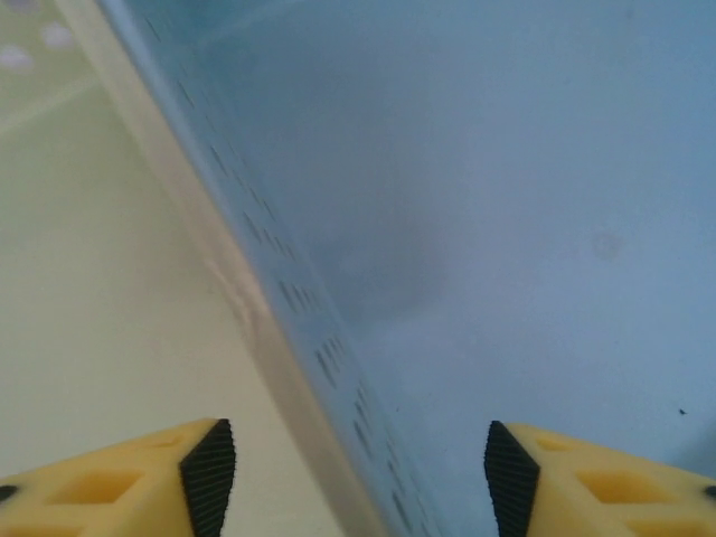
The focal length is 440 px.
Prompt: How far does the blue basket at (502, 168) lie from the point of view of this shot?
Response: 160 mm.

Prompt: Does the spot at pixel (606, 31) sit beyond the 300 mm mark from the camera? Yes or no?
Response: No.

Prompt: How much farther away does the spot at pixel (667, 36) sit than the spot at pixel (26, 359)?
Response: 22 mm.

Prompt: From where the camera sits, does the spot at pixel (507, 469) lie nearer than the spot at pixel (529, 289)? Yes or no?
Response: Yes.

